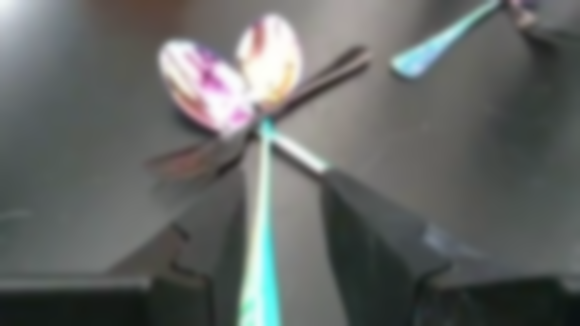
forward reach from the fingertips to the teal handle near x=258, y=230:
3.5 inches.
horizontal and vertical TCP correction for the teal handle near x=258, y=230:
0.1 inches left, 2.9 inches down.
